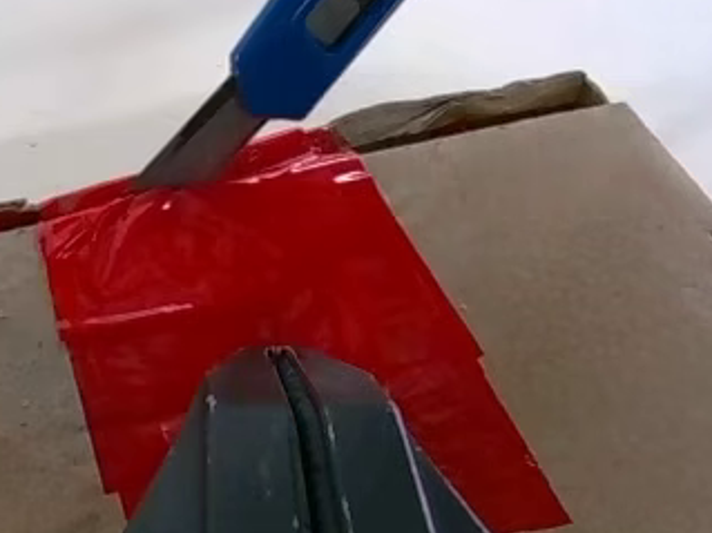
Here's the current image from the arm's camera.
Distance between the surface at (74, 391) and the surface at (376, 453) please
=> 1.9 inches
Let me know the depth of the surface at (458, 181).
=> 5.2 inches
I need to know if the surface at (74, 391) is closer than 2 inches to the camera. Reply YES or NO.
=> NO
the surface at (376, 453) or the surface at (242, 201) nearer to camera
=> the surface at (376, 453)
